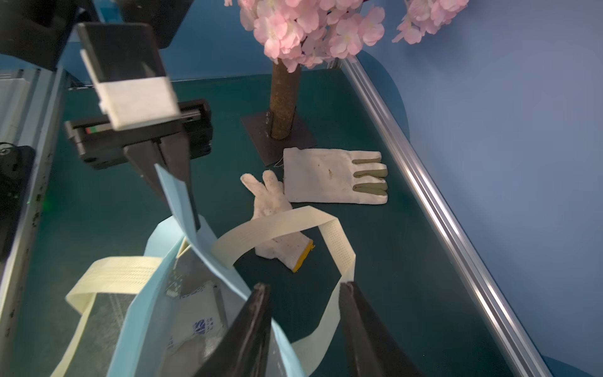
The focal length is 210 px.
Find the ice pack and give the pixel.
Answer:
(195, 313)

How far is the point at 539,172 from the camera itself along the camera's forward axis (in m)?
0.308

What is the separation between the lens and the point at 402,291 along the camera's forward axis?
41.2 centimetres

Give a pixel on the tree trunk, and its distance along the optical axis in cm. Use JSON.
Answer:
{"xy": [283, 101], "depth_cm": 42.3}

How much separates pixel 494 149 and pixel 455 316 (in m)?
0.299

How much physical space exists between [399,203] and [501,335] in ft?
0.873

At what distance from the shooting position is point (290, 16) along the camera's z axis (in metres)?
0.225

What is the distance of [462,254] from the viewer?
1.326 feet

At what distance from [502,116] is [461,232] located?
0.206m

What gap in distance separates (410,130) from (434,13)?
1.013 ft

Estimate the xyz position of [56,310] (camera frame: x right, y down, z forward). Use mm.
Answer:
(-363, 183, 314)

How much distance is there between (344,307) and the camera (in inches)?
3.38

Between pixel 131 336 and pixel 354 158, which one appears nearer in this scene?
pixel 131 336

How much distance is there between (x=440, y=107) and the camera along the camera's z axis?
1.416ft

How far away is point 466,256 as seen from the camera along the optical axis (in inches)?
15.81

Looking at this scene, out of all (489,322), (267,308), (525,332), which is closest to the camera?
(267,308)

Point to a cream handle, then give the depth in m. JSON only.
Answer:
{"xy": [339, 258], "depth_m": 0.166}

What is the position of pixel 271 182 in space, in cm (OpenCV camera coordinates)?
(-6.5, 0.8, 45.8)

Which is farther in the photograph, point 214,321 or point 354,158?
point 354,158

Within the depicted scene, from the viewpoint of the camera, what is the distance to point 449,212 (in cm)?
43.0
